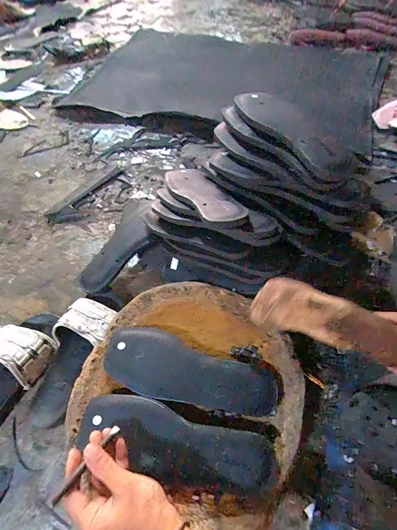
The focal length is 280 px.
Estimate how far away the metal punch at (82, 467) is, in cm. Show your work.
Opposite edges: (116, 426), (51, 505)
True size: about 12.0 cm
Size in the image = sqrt((116 - 51)^2 + (505 - 426)^2) = 102 px
Distance from the camera = focal length * true size / size in the image = 280 * 12.0 / 102 = 32.9 cm
